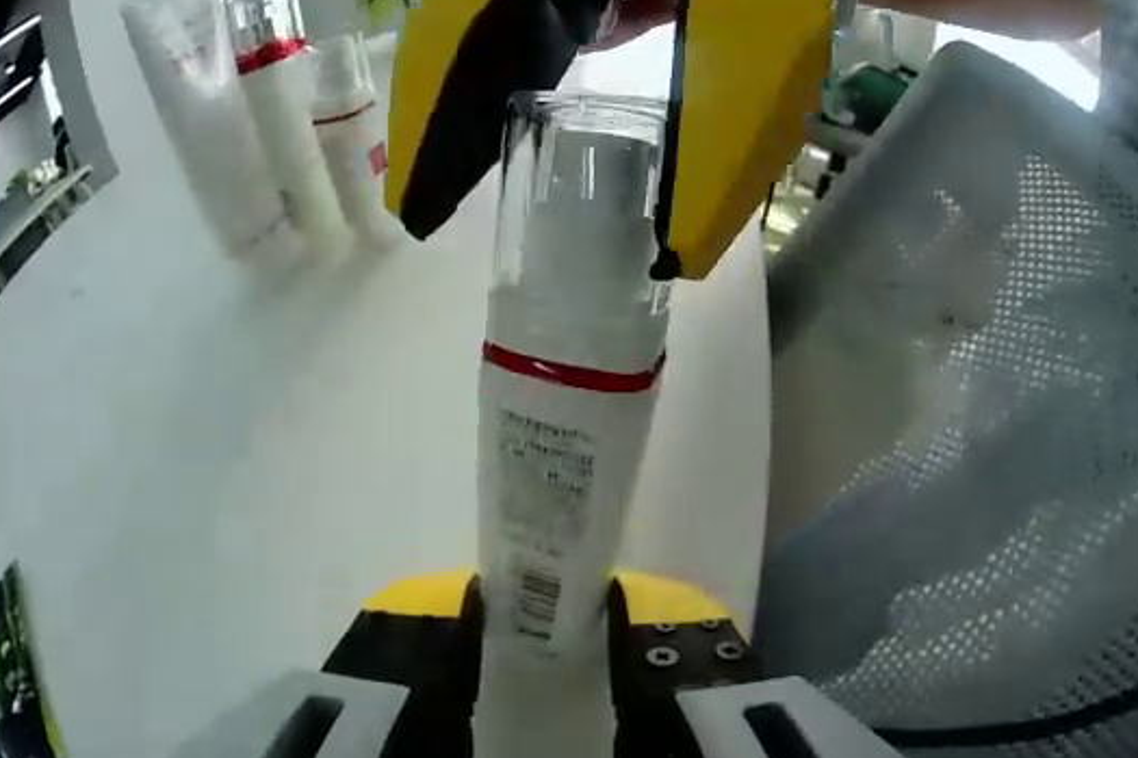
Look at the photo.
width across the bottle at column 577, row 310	1.2 inches.
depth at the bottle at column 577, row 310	2.7 inches.
